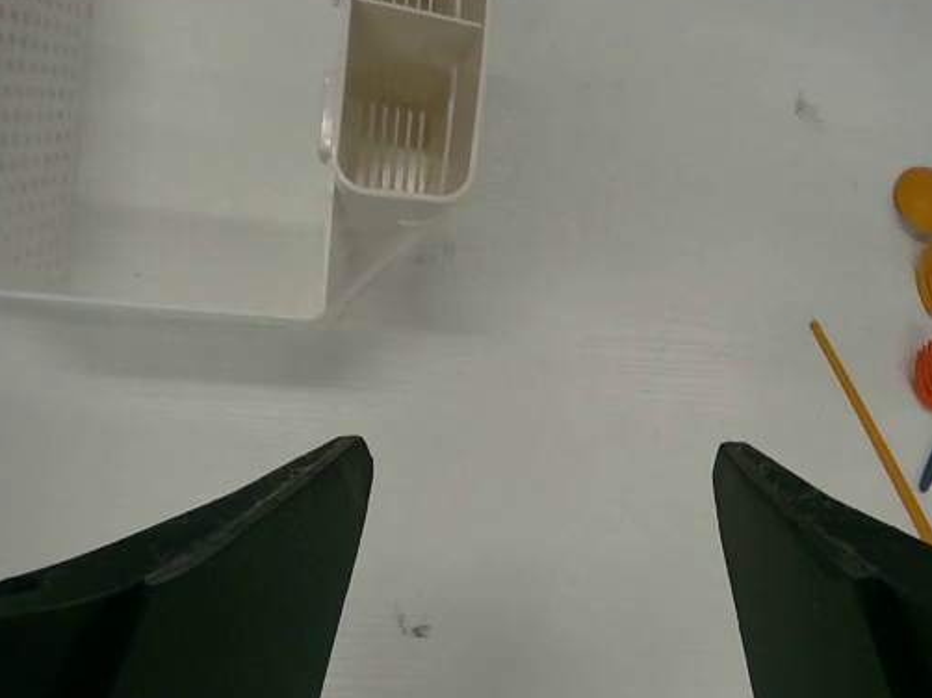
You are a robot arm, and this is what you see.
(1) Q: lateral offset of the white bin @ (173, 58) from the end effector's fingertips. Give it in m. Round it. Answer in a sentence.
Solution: Measured left/right from the fingertips, the white bin sits 0.18 meters left.
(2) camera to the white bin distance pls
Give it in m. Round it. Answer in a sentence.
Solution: The image puts the white bin at a depth of 0.33 meters.
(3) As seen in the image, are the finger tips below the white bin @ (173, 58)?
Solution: Yes.
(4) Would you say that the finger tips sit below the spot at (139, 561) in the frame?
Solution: No.
